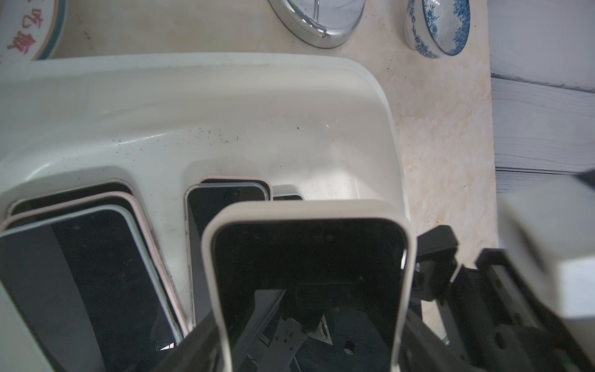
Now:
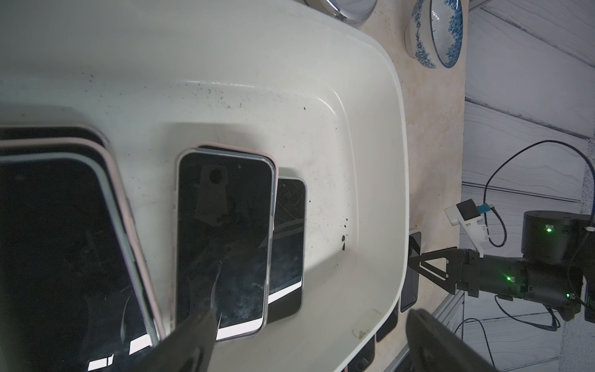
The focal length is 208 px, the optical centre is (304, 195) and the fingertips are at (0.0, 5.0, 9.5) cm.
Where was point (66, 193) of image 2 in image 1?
[106, 234]
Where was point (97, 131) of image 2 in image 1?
[126, 183]
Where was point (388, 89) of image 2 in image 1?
[371, 99]
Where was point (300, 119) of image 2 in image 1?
[294, 139]
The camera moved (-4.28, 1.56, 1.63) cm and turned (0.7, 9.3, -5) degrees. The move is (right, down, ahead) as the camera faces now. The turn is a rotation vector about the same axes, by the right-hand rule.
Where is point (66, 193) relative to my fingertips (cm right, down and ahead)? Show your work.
Match in image 1: (106, 234)
Lens distortion: small
With the camera's turn undone = (106, 234) rotated by (-0.7, -9.3, 5) degrees = (25, 222)
Disparity in x = 25 - 66 = -41 px
Pixels from centre = 25 - 304 = -279 px
Depth = (focal length * move right - pixels from centre * move ahead) / disparity = (208 * (-4.28) - (-279) * 1.63) / (-41) = (-890.24 - (-454.77)) / (-41) = -435.47 / (-41) = 10.6 cm
Right of the camera = (x - centre x) * depth / focal length = (66 - 304) * 10.6 / 208 = -12.1 cm
Down from the camera = (y - centre y) * depth / focal length = (193 - 195) * 10.6 / 208 = -0.1 cm
From the fingertips = (right, down, depth) - fingertips = (-12.1, -0.1, 10.6) - (0.0, 5.0, 9.5) = (-12.1, -5.1, 1.1) cm
Between the fingers? no
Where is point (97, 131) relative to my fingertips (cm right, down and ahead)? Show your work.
Match in image 1: (126, 183)
Lens distortion: small
With the camera's turn undone = (126, 183) rotated by (-0.7, -9.3, 5) degrees = (60, 164)
Disparity in x = 60 - 97 = -37 px
Pixels from centre = 60 - 304 = -244 px
Depth = (focal length * move right - pixels from centre * move ahead) / disparity = (208 * (-4.28) - (-244) * 1.63) / (-37) = (-890.24 - (-397.72)) / (-37) = -492.52 / (-37) = 13.3 cm
Right of the camera ~ -13.2 cm
Down from the camera ~ -3.9 cm
From the fingertips = (right, down, depth) - fingertips = (-13.2, -3.9, 13.3) - (0.0, 5.0, 9.5) = (-13.2, -8.9, 3.8) cm
Between the fingers? no
